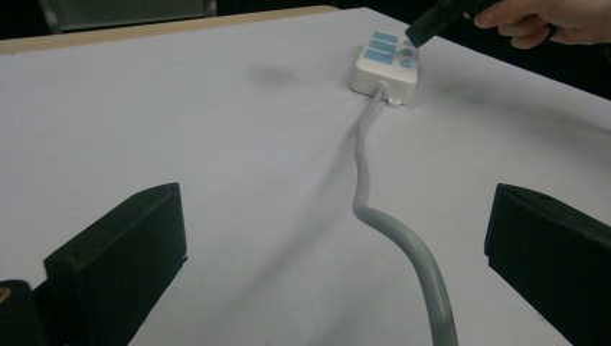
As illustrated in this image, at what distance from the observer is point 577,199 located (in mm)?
275

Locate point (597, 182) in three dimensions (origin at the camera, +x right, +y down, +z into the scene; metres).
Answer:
(0.282, 0.009, 0.300)

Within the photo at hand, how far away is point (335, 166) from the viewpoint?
0.850 feet

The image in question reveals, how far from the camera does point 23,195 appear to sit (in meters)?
0.195

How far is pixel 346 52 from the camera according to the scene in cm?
44.9

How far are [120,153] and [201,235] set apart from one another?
10.1cm

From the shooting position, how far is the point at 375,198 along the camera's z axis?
0.783 ft

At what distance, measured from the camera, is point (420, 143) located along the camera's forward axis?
304 millimetres

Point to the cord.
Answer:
(372, 212)

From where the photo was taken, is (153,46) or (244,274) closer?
(244,274)

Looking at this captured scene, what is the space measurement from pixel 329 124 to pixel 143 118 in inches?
6.55

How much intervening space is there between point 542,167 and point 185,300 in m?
0.335

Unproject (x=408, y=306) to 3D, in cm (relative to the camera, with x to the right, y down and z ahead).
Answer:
(5.9, 7.6, 17.8)

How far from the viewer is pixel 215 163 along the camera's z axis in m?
0.240

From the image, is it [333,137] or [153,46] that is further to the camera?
[153,46]

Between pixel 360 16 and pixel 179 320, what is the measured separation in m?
0.600

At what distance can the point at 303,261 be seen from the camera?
189mm

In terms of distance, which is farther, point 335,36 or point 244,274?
point 335,36
